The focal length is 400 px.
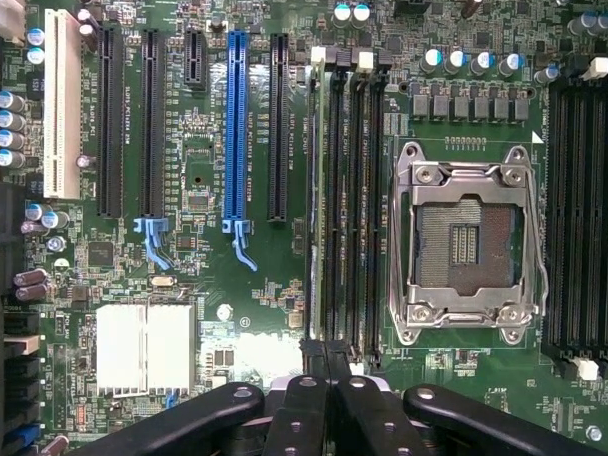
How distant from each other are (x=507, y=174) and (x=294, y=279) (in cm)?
11.9

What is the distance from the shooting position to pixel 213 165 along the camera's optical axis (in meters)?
0.196

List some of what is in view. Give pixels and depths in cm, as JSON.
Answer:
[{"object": "processor socket", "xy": [466, 240], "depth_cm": 19.9}, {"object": "ram", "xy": [314, 206], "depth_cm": 19.7}]

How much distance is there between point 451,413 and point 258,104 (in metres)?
0.160

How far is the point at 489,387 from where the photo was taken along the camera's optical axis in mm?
203

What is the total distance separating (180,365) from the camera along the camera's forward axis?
0.189m

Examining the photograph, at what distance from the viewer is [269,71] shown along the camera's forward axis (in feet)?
0.636

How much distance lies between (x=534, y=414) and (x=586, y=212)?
0.360 feet

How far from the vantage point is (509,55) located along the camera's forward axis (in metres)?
0.192

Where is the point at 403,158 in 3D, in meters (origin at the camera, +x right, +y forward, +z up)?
(0.050, 0.198, 0.035)

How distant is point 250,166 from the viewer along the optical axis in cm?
19.7

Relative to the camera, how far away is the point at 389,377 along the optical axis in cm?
20.1

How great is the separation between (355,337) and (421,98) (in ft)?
0.407

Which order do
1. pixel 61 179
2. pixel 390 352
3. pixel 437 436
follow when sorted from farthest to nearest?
pixel 390 352
pixel 61 179
pixel 437 436

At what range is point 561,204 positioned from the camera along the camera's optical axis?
0.200 metres

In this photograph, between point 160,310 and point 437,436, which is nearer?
point 437,436

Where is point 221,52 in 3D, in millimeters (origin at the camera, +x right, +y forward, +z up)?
(-41, 196, 87)

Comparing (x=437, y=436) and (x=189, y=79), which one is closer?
(x=437, y=436)
